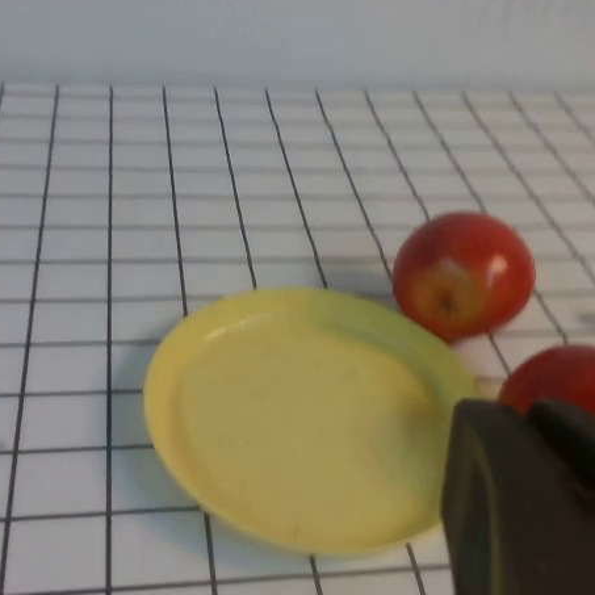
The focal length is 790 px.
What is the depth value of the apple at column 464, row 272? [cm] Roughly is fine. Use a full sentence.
From the viewpoint of this photo, the apple at column 464, row 272 is 45 cm away.
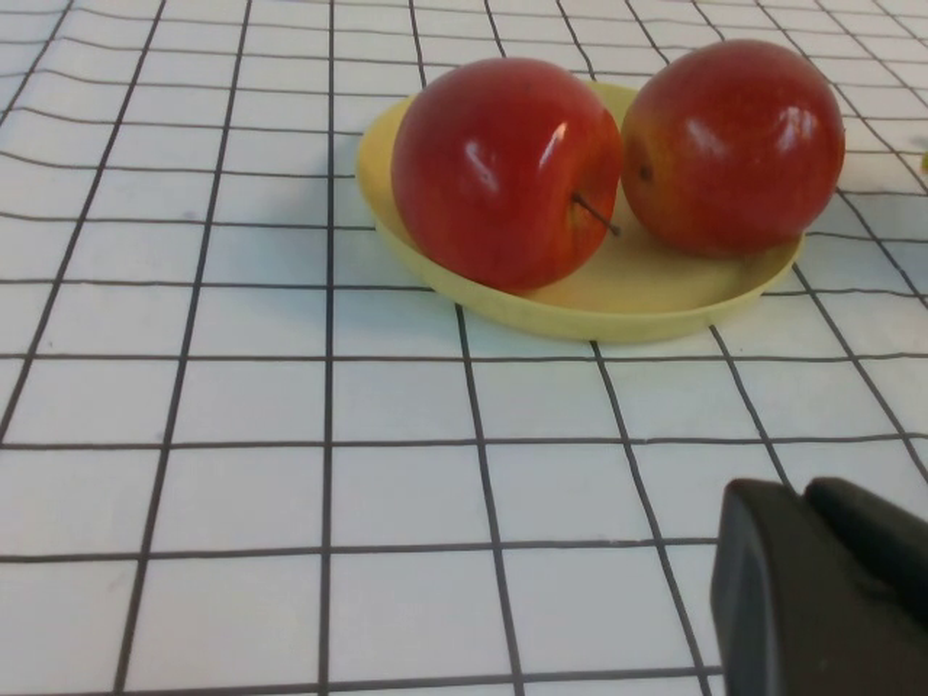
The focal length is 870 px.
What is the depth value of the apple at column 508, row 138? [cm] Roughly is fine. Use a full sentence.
From the viewpoint of this photo, the apple at column 508, row 138 is 29 cm away.
